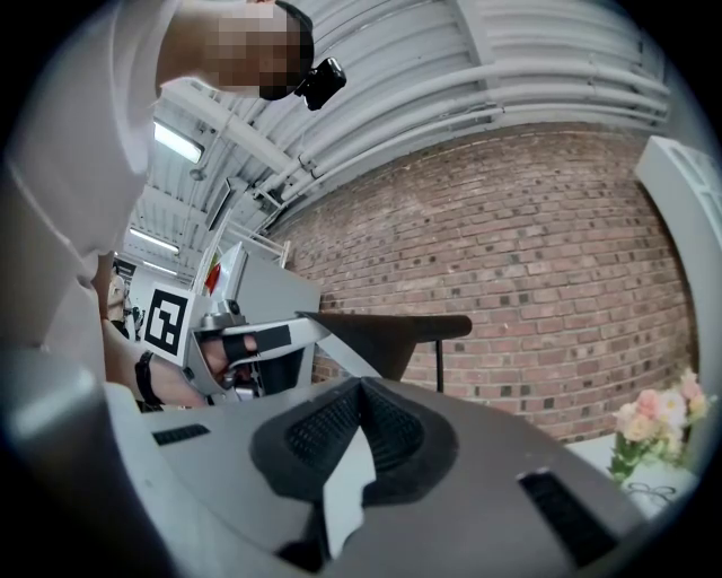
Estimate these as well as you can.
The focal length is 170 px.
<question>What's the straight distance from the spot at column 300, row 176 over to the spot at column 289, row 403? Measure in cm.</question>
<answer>182.8cm</answer>
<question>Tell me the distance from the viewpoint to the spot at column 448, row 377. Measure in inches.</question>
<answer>23.7in</answer>
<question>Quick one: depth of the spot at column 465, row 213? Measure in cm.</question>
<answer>74.8cm</answer>
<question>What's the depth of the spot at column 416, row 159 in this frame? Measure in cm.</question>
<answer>104.9cm</answer>
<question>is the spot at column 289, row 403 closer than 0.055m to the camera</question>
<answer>No</answer>
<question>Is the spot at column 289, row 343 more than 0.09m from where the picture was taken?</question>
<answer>Yes</answer>
